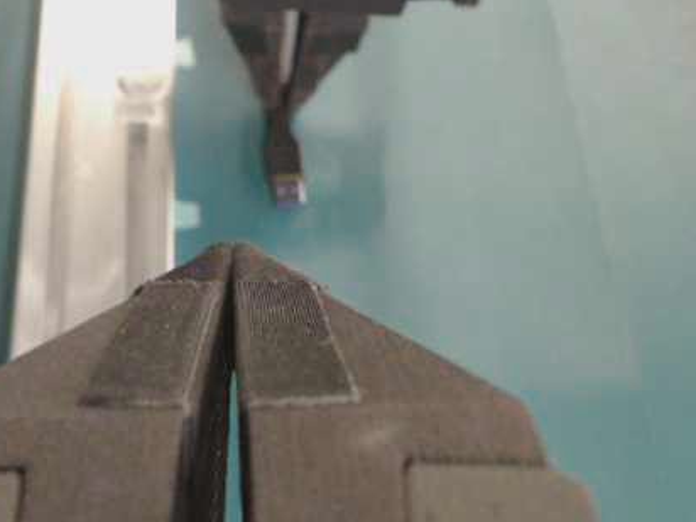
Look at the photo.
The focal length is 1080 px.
How far are the point at (487, 134) and the plug at (286, 169) from each other? (in inches) Number only.
Answer:
4.2
I'd like the distance from the camera to the point at (603, 465). (in inches) Number only.
Answer:
17.2
Camera distance of the plug at (286, 169)? (in inches) Number only.
Answer:
18.3
The point at (29, 303): less than 8 inches from camera?
Answer:
No
the point at (534, 483) or the point at (610, 399) nearer to camera
Answer:
point at (534, 483)
